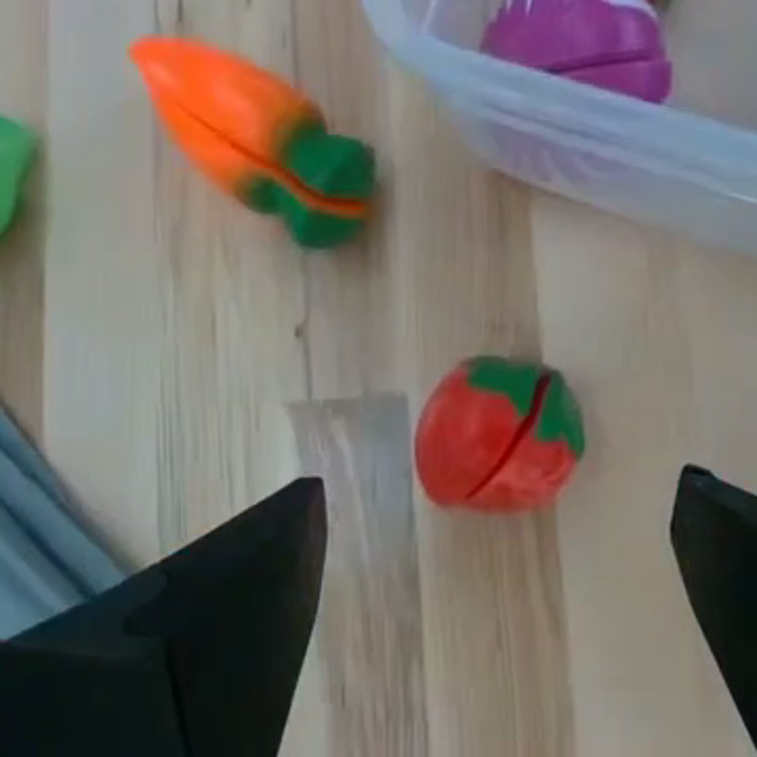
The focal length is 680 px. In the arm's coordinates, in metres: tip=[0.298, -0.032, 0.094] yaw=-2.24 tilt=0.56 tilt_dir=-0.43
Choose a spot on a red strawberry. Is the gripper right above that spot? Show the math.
Red strawberry: at (501, 423)
Where the gripper would land: (512, 510)
Error right in the image ≈ -0.002 m
Error up in the image ≈ 0.022 m
Image right, in the arm's axes = (cos(yaw), sin(yaw)) = (cos(-2.24), sin(-2.24)) = (-0.620, -0.784)
Image up, in the arm's axes = (-sin(yaw), cos(yaw)) = (0.784, -0.620)
Move = error right * image right + error up * image up = -0.002 * (-0.620, -0.784) + 0.022 * (0.784, -0.620) = (0.018, -0.012) m
Target = tip + move = (0.298, -0.032) + (0.018, -0.012) = (0.316, -0.044) m
Distance to move = sqrt(0.018^2 + (-0.012)^2) = 0.022 m
Lined up (within 0.02 m)? 0.022 >= 0.02, so no
